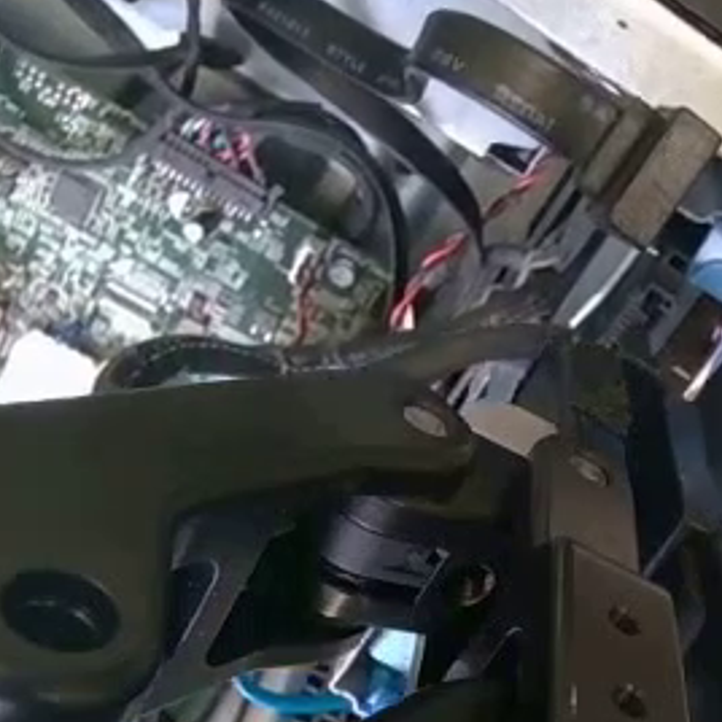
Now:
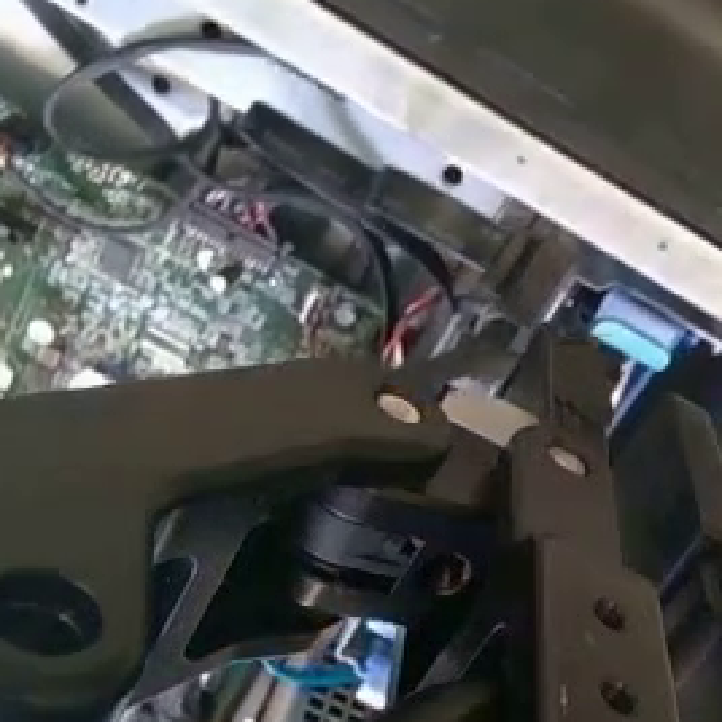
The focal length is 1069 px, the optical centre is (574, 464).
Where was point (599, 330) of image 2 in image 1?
[701, 275]
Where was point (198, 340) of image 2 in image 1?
[167, 300]
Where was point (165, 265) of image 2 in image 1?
[130, 209]
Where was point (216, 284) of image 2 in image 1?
[191, 233]
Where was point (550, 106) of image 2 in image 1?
out of view
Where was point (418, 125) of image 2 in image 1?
out of view
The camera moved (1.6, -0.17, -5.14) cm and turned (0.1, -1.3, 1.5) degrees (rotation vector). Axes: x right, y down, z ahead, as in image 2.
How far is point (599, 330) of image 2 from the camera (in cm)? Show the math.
Same point in image 1: (701, 275)
Lens distortion: small
With the camera's turn undone = (701, 275) rotated by (-0.1, 1.3, -1.5) degrees = (721, 273)
Disparity in x = 721 - 599 = 122 px
Pixels from centre = 721 - 574 = 147 px
Depth = (focal length * move right - pixels from centre * move ahead) / disparity = (1069 * 1.6 - 147 * (-5.14)) / 122 = (1710.4 - (-755.58)) / 122 = 2465.98 / 122 = 20.2 cm
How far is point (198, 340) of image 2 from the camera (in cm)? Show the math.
Same point in image 1: (167, 300)
Lens distortion: small
With the camera's turn undone = (167, 300) rotated by (-0.1, 1.3, -1.5) degrees = (191, 314)
Disparity in y = 314 - 340 = -26 px
Pixels from centre = 314 - 464 = -150 px
Depth = (focal length * move down - pixels from centre * move ahead) / disparity = (1069 * (-0.17) - (-150) * (-5.14)) / (-26) = (-181.73 - 771) / (-26) = -952.73 / (-26) = 36.6 cm
